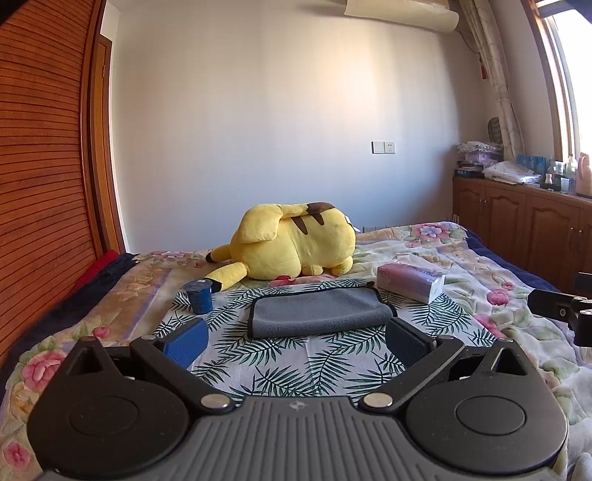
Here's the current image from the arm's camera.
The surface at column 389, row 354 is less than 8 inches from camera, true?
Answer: nope
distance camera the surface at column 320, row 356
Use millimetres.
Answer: approx. 436 millimetres
